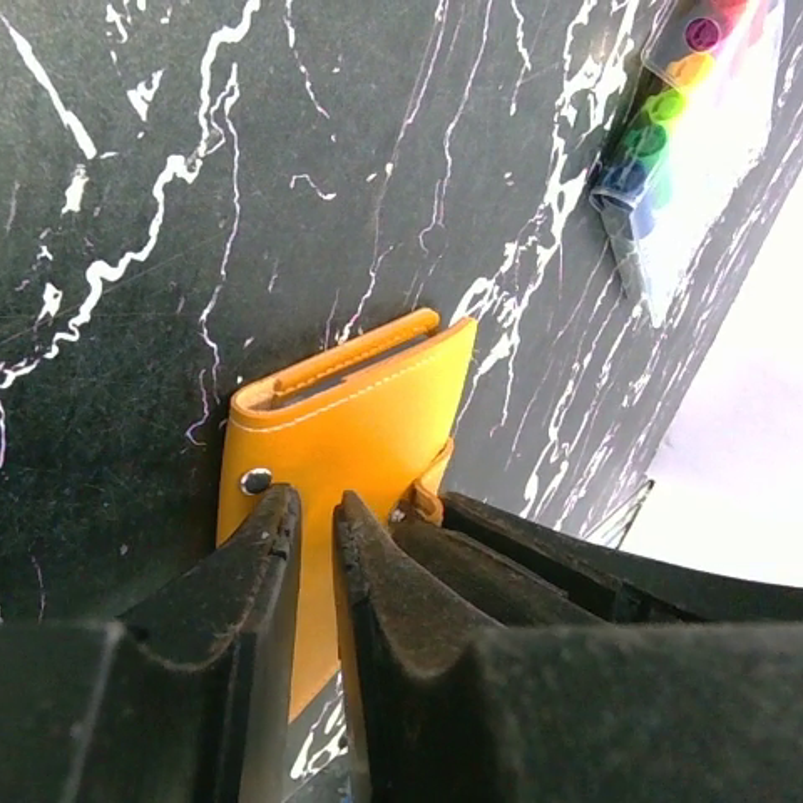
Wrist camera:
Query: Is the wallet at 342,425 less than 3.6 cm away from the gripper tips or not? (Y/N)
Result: Y
